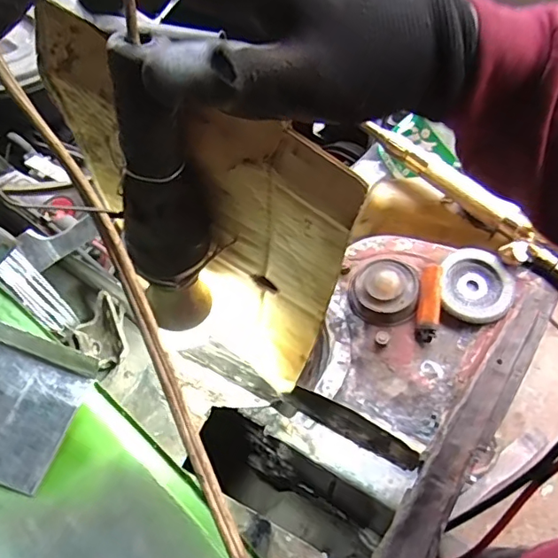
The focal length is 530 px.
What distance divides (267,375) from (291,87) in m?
0.308

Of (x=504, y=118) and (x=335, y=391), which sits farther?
(x=335, y=391)

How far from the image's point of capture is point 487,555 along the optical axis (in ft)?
2.653

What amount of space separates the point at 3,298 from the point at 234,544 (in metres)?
0.374

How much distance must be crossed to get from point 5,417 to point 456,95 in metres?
0.397

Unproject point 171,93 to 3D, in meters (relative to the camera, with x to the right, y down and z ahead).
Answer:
(-0.046, -0.079, 0.223)

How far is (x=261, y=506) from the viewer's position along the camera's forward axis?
80.3 centimetres

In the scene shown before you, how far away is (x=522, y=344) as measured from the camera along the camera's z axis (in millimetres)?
527

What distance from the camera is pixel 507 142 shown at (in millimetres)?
266

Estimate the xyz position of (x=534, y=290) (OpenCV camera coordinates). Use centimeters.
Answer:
(27.2, 1.2, 55.9)

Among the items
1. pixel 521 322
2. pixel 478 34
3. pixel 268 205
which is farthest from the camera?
pixel 521 322

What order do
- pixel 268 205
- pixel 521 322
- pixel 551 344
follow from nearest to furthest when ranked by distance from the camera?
pixel 268 205 → pixel 521 322 → pixel 551 344

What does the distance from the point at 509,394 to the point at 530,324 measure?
0.262 feet

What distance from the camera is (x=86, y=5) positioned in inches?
10.25

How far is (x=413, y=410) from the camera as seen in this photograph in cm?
52.7

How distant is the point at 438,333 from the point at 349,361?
98mm

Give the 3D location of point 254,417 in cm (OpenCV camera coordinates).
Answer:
(-2.6, 14.5, 55.1)

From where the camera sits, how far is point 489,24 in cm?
24.0

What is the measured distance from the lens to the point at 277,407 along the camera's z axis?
1.796 ft

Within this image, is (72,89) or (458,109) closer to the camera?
(458,109)

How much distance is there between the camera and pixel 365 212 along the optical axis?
631mm

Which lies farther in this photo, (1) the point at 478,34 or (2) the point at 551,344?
(2) the point at 551,344

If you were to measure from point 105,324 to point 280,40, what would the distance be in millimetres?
404
